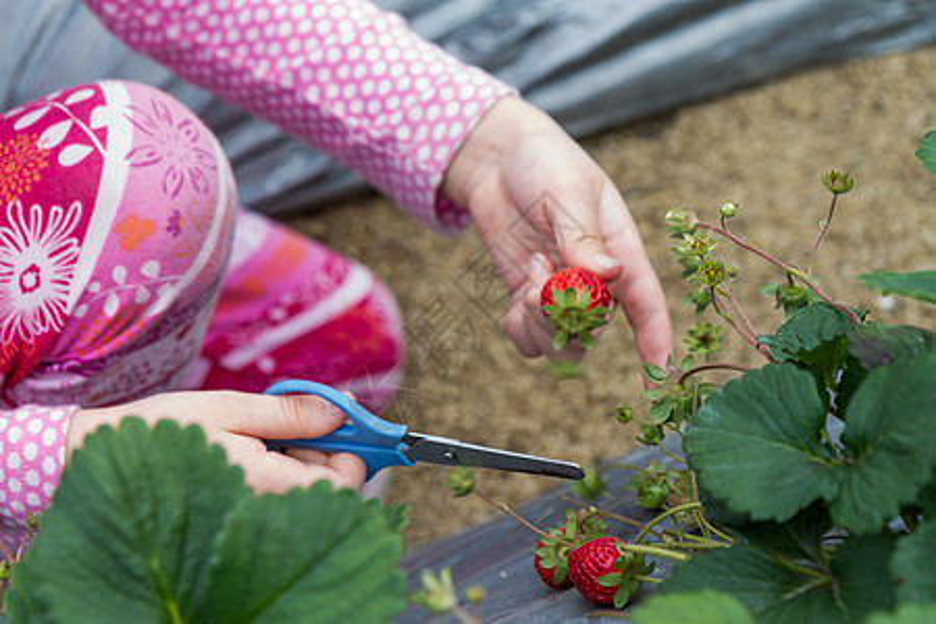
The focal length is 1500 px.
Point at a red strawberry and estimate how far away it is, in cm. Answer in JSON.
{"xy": [606, 570], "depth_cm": 55.6}
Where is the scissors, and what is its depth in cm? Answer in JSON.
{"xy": [406, 442], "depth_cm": 62.4}
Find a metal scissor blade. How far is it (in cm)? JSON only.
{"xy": [483, 456], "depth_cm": 62.9}
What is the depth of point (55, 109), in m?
0.81
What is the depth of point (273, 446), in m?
0.65
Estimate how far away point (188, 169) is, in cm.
81.8
